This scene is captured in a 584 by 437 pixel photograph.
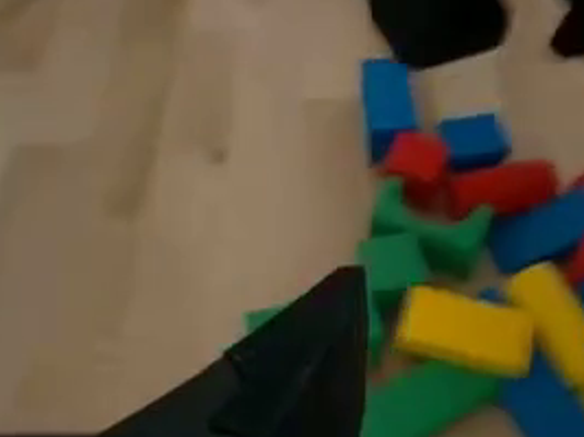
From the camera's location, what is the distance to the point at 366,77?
0.426 metres

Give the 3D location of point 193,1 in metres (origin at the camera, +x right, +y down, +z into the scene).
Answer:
(-0.069, -0.157, 0.522)

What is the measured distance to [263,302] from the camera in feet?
1.242

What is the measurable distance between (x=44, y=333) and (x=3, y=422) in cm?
4.5

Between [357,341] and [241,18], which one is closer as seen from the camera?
[357,341]

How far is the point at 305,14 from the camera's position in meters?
0.509

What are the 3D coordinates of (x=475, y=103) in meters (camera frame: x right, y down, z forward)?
(0.120, -0.075, 0.449)

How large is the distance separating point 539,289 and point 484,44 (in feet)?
0.641

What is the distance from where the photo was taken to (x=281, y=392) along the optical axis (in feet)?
0.230

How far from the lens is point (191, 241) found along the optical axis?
0.404 metres

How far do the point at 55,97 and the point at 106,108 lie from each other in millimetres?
34

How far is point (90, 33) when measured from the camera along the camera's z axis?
19.95 inches

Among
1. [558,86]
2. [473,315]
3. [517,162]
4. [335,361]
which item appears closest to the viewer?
[335,361]

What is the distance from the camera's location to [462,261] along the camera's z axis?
363mm

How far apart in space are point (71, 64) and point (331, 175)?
19.5 centimetres

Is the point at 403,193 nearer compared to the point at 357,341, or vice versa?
the point at 357,341

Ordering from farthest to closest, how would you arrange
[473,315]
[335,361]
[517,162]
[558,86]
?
[558,86] > [517,162] > [473,315] > [335,361]

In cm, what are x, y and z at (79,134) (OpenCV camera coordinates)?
(-12.5, -5.2, 45.5)

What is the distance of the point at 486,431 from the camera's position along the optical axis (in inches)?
13.00

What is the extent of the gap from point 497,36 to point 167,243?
264 mm

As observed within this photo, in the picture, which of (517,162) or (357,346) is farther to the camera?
(517,162)

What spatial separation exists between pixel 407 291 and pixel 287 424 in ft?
0.928

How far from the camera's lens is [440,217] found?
1.261 ft
